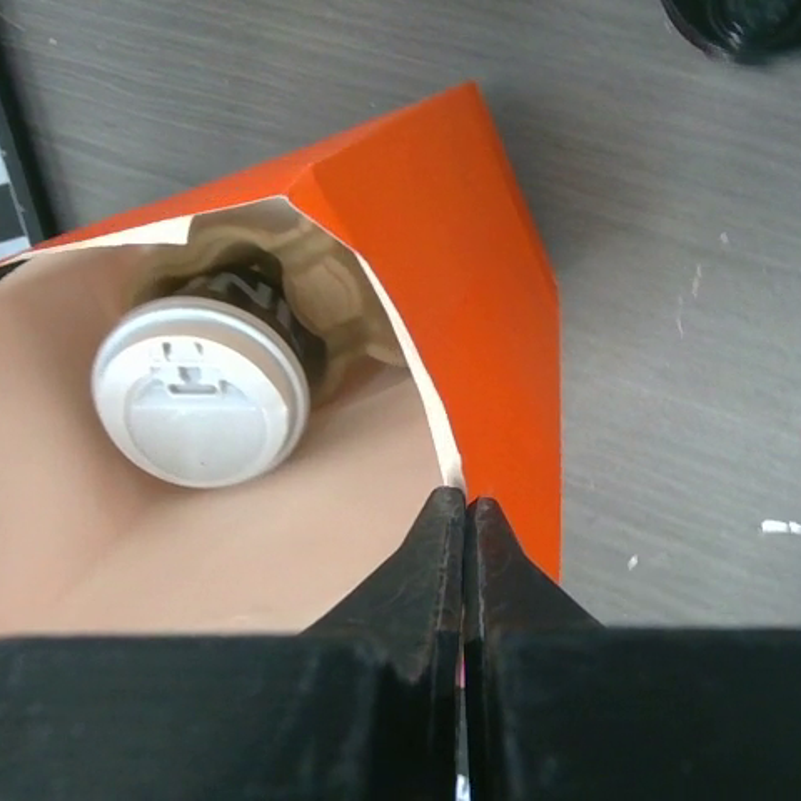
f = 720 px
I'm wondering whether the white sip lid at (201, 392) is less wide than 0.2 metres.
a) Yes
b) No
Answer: a)
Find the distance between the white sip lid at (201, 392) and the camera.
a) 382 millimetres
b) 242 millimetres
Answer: b)
